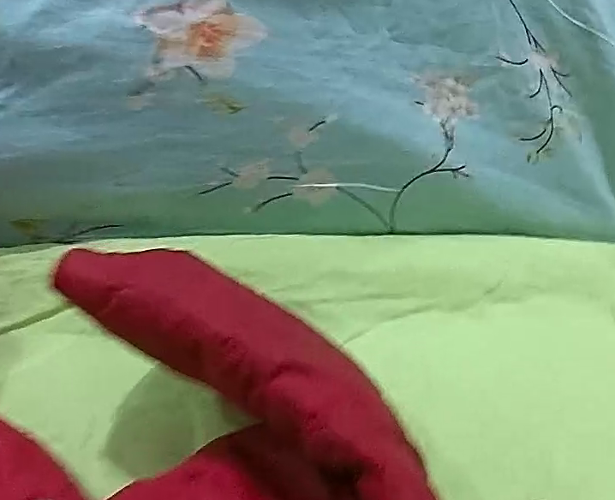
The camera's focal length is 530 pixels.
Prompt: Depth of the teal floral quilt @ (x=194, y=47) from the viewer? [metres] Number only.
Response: 0.308

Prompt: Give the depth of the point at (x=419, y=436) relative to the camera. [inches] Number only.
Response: 10.6

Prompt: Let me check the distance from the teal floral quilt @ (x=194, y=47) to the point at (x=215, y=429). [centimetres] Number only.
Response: 22.8

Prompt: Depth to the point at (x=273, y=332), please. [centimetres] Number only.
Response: 17.4

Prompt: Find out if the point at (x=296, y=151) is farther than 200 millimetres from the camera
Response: yes

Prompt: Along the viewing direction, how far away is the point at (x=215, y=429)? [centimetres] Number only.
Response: 26.6

